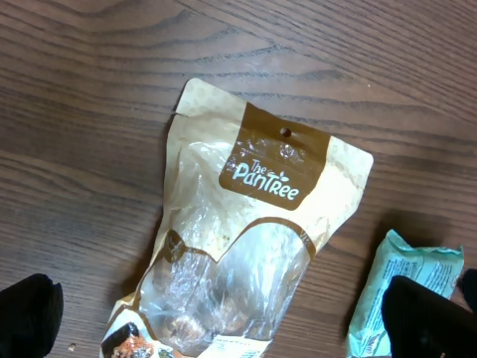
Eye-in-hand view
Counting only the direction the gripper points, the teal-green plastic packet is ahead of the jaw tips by 12.8 centimeters.
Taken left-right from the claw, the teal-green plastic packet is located 17.6 centimeters to the right.
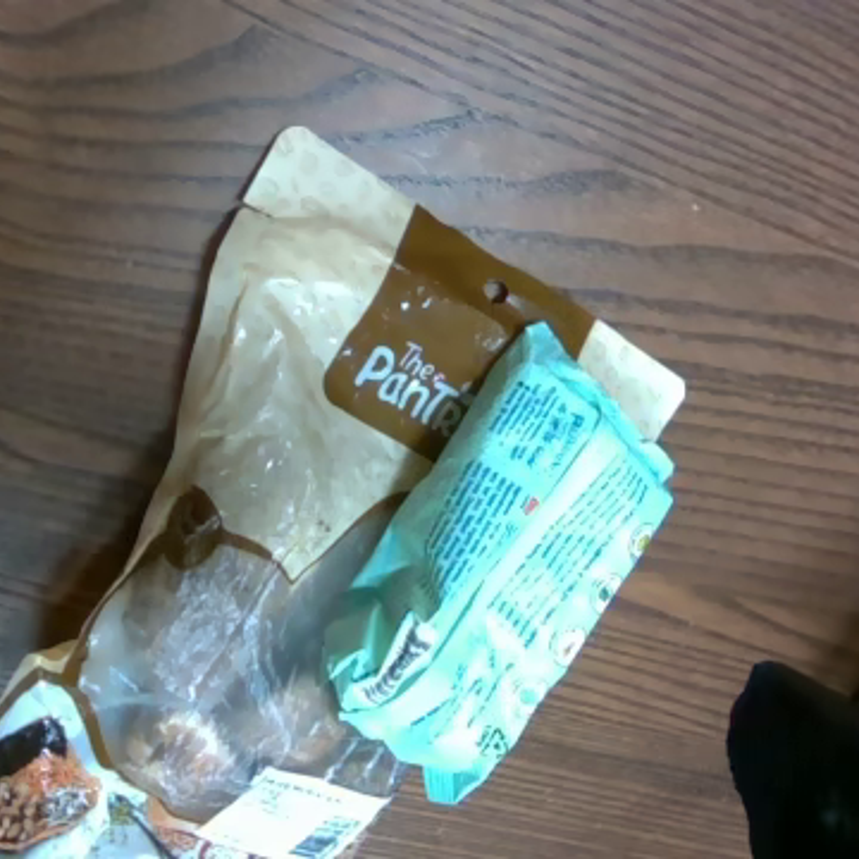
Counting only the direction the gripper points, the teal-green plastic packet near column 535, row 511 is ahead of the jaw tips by 11.2 centimeters.
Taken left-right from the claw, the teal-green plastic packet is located 6.1 centimeters to the right.
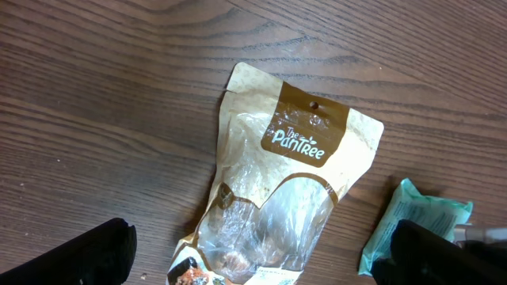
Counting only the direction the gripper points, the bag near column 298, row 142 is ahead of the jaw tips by 13.2 centimeters.
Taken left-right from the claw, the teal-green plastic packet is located 18.3 centimeters to the right.
